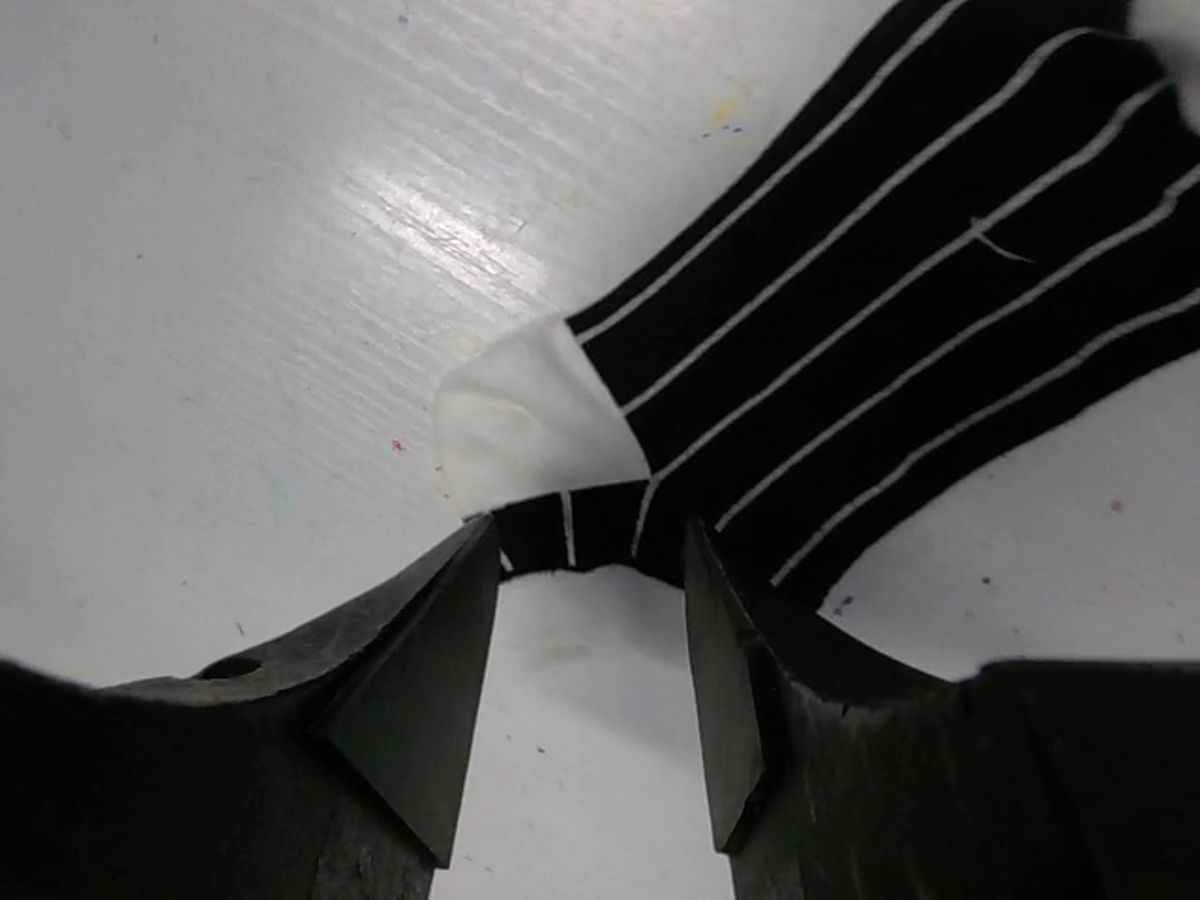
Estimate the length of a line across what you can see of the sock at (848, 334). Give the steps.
Real size ≈ 8.1 cm
Edges: (743, 178), (949, 484)
Apparent size = √((949 − 743)² + (484 − 178)²) = 369 px
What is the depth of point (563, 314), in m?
0.162
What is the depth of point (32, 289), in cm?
17.8
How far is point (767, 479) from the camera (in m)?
0.161
